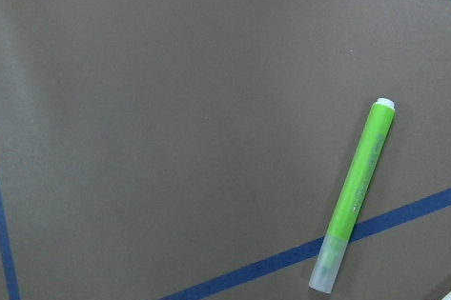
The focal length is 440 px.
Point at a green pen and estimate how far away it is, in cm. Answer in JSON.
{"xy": [381, 112], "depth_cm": 29.6}
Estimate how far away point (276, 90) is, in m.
0.329
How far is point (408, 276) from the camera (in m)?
0.278
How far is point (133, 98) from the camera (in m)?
0.360
